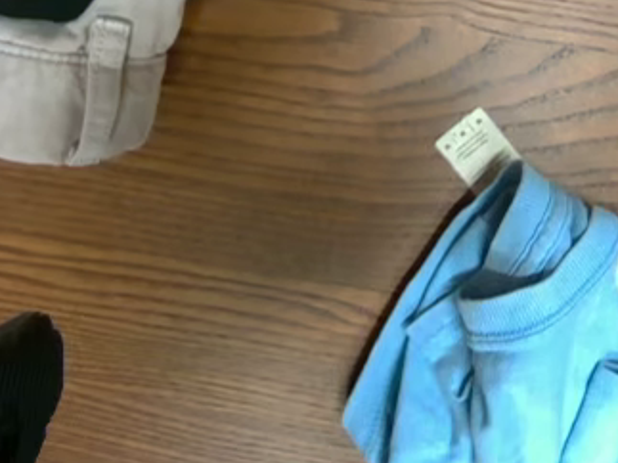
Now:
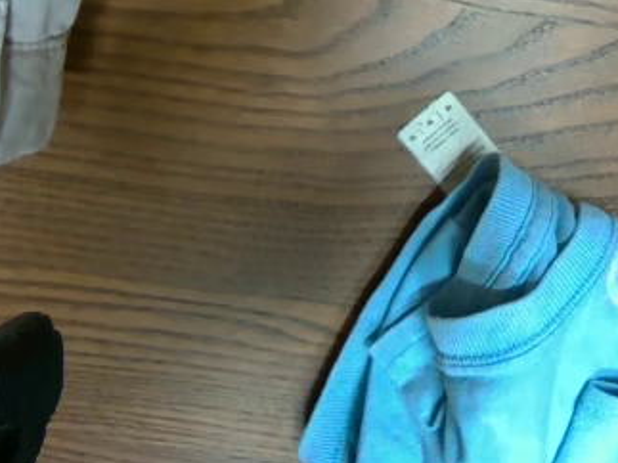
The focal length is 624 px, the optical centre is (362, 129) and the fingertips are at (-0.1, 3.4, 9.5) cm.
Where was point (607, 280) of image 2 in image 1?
[615, 272]
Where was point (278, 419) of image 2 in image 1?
[324, 392]
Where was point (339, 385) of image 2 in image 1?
[379, 361]
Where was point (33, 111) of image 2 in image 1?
[139, 114]
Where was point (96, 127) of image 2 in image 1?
[179, 131]
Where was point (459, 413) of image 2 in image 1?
[484, 382]
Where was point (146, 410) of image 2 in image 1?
[209, 378]
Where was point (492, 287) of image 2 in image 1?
[514, 275]
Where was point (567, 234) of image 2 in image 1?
[580, 231]
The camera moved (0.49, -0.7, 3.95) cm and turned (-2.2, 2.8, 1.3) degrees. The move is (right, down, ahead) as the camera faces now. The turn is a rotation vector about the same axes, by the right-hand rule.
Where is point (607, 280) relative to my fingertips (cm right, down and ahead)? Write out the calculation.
Match in image 1: (615, 272)
Lens distortion: small
Without the rotation = (615, 272) rotated by (2.2, -2.8, -1.3) degrees = (581, 239)
Disparity in y = 239 − 280 = -41 px
Pixels from centre = 239 − 129 = 110 px
Depth = (focal length × move down − pixels from centre × move ahead) ÷ disparity = (624 × (-0.7) − 110 × 3.95) ÷ (-41) = (-436.8 − 434.5) ÷ (-41) = -871.3 ÷ (-41) = 21.3 cm
Right of the camera = (x − centre x) × depth ÷ focal length = (607 − 362) × 21.3 ÷ 624 = 8.4 cm
Down from the camera = (y − centre y) × depth ÷ focal length = (280 − 129) × 21.3 ÷ 624 = 5.2 cm
Offset = (right, down, depth) − fingertips = (8.4, 5.2, 21.3) − (-0.1, 3.4, 9.5) = (8.5, 1.8, 11.8) cm
Between the fingers? no
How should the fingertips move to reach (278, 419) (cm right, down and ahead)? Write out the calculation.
Match in image 1: (324, 392)
Lens distortion: small
Without the rotation = (324, 392) rotated by (2.2, -2.8, -1.3) degrees = (300, 366)
Disparity in y = 366 − 419 = -53 px
Pixels from centre = 366 − 129 = 237 px
Depth = (focal length × move down − pixels from centre × move ahead) ÷ disparity = (624 × (-0.7) − 237 × 3.95) ÷ (-53) = (-436.8 − 936.15) ÷ (-53) = -1372.95 ÷ (-53) = 25.9 cm
Right of the camera = (x − centre x) × depth ÷ focal length = (278 − 362) × 25.9 ÷ 624 = -3.5 cm
Down from the camera = (y − centre y) × depth ÷ focal length = (419 − 129) × 25.9 ÷ 624 = 12.0 cm
Offset = (right, down, depth) − fingertips = (-3.5, 12.0, 25.9) − (-0.1, 3.4, 9.5) = (-3.4, 8.6, 16.4) cm
Between the fingers? no
